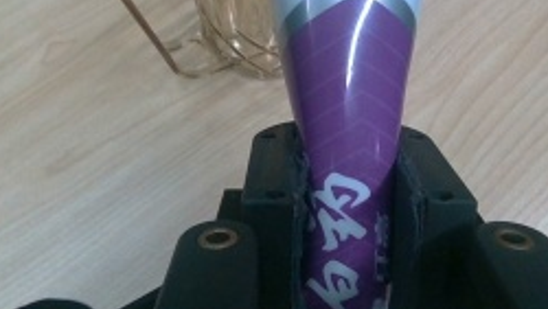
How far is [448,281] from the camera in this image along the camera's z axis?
7.8 cm

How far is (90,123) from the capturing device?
0.241 meters

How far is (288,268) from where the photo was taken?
0.079 metres

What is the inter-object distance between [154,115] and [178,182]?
39 mm

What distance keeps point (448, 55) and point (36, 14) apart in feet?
0.744

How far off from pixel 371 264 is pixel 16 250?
19.1cm

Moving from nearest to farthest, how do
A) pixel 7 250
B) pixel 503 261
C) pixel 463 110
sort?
pixel 503 261, pixel 7 250, pixel 463 110

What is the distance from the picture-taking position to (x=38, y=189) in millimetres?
229

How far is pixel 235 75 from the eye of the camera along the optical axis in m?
0.250

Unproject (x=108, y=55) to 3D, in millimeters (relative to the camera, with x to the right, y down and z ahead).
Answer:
(-87, -52, 255)

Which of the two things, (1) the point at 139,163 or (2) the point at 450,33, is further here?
(2) the point at 450,33

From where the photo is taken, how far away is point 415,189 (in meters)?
0.079

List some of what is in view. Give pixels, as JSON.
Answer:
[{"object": "toothpaste tube", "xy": [338, 51]}]

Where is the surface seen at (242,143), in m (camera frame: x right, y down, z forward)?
(-0.015, -0.005, 0.236)

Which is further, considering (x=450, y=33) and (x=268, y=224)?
(x=450, y=33)

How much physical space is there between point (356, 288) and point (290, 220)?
0.018 meters

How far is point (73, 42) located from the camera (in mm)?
259

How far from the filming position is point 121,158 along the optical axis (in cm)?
23.4
